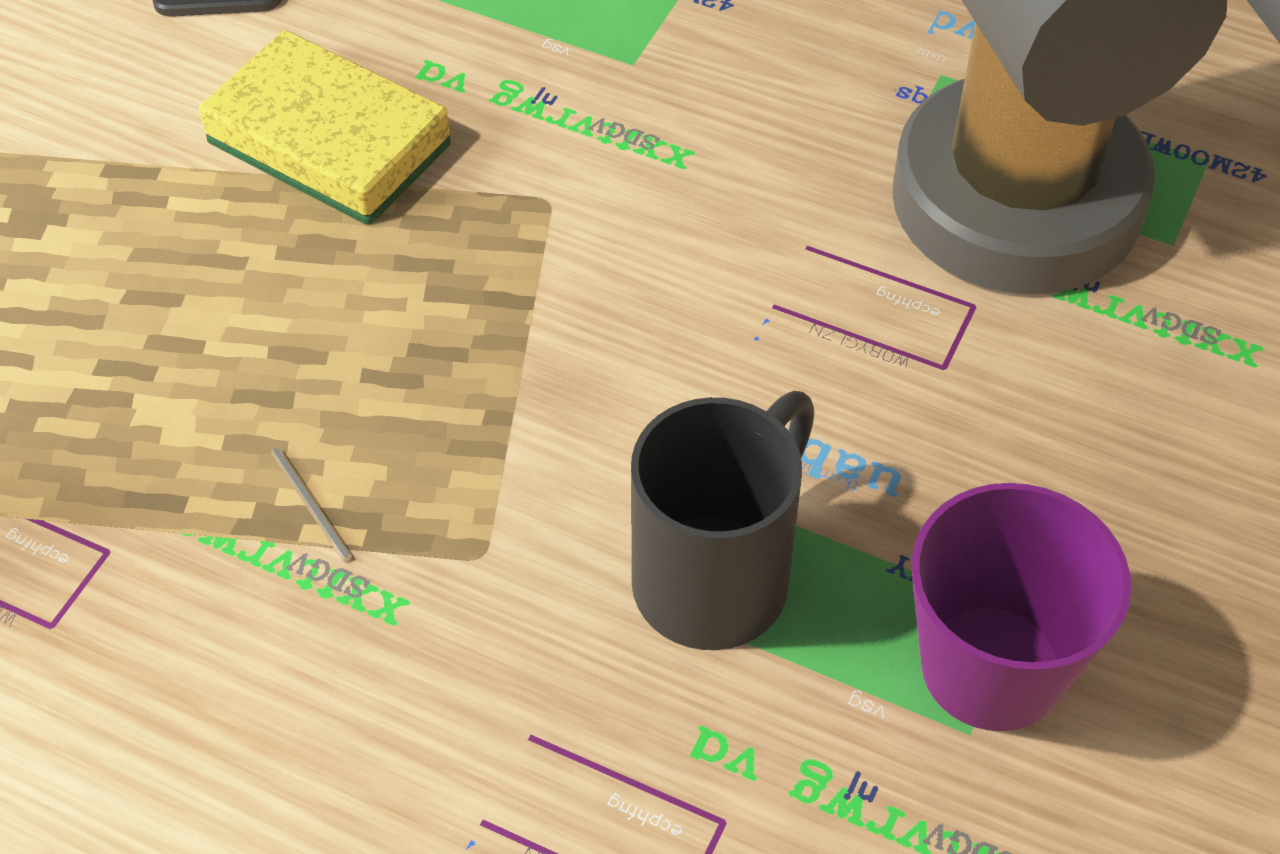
(1) How far from the cup at (1013, 601) is point (315, 507)?
Solution: 30.9 cm
(2) ok so the sponge at (326, 126) and the mug at (721, 491), which one is further away from the camera in this shot
Solution: The sponge
(3) the depth at point (620, 432)?
Solution: 88.2 cm
(4) Please report the distance between the lens and point (1057, 513).
Solution: 77.3 cm
